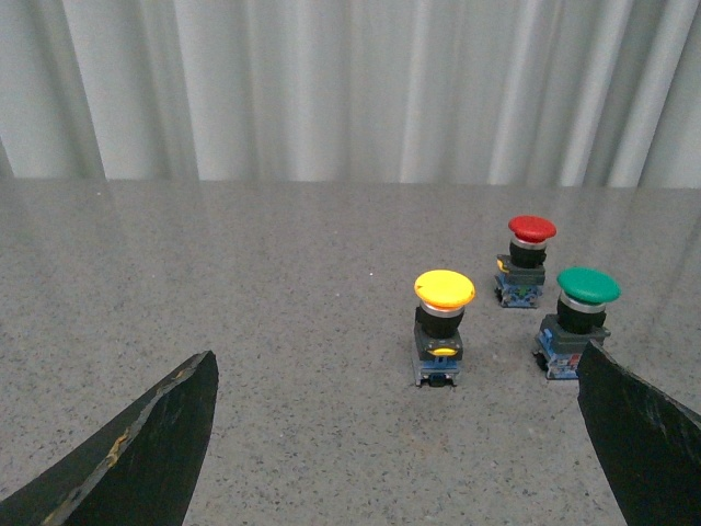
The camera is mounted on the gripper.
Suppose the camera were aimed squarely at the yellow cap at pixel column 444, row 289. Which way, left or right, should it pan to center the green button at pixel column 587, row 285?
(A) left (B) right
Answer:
B
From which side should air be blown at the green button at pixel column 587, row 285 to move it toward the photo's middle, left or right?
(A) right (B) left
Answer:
A
